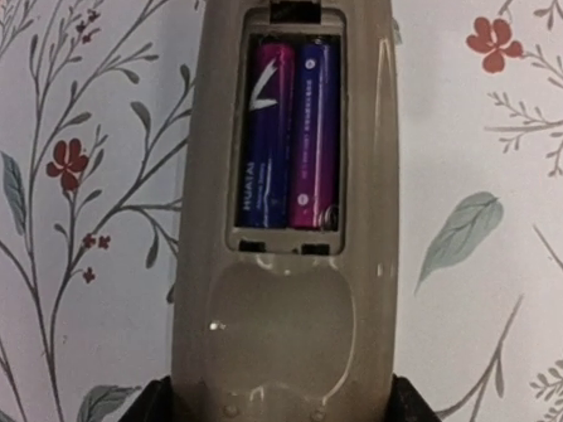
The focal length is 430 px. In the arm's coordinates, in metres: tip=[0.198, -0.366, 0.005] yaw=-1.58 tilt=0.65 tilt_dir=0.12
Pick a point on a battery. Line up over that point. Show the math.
Battery: at (267, 148)
Where the gripper would land: (277, 401)
Error right in the image ≈ -0.001 m
Error up in the image ≈ 0.057 m
Image right, in the arm's axes = (cos(yaw), sin(yaw)) = (cos(-1.58), sin(-1.58)) = (-0.009, -1.000)
Image up, in the arm's axes = (-sin(yaw), cos(yaw)) = (1.000, -0.009)
Move = error right · image right + error up · image up = -0.001 · (-0.009, -1.000) + 0.057 · (1.000, -0.009) = (0.057, 0.000) m
Goal = tip + move = (0.198, -0.366) + (0.057, 0.000) = (0.255, -0.366) m
Distance to move = √(0.057² + 0.000²) = 0.057 m
Lined up already (within 0.02 m)? 0.057 ≥ 0.02, so no
